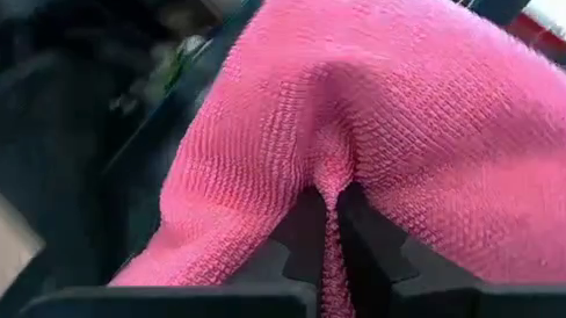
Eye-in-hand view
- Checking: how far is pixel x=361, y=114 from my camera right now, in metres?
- The estimated depth of pixel x=361, y=114 from the camera is 0.087 m.
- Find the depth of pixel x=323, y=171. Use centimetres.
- From the viewpoint of this photo, pixel x=323, y=171 is 9.1 cm away.
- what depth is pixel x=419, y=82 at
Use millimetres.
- Pixel x=419, y=82 appears at a camera distance of 84 mm.
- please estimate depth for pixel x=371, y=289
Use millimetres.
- From the viewpoint of this photo, pixel x=371, y=289 is 69 mm away.
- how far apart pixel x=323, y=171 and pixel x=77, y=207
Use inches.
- The vector from pixel x=323, y=171 to pixel x=77, y=207 has a length of 3.3 in.
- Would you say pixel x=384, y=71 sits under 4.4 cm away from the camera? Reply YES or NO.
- NO.
